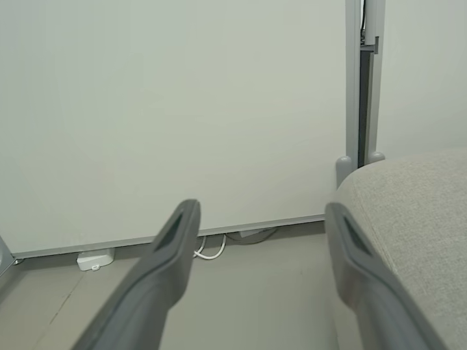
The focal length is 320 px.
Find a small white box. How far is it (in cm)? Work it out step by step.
Pixel: (93, 259)
Endpoints: (77, 262), (113, 258)
Size in pixels = √((113 - 77)² + (262 - 258)²) = 36 px
Real size ≈ 9.6 cm
Depth = focal length · real size / size in pixels = 320 · 9.6 / 36 = 85.3 cm
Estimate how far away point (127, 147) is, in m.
0.730
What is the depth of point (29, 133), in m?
0.702
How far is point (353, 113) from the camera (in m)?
0.713
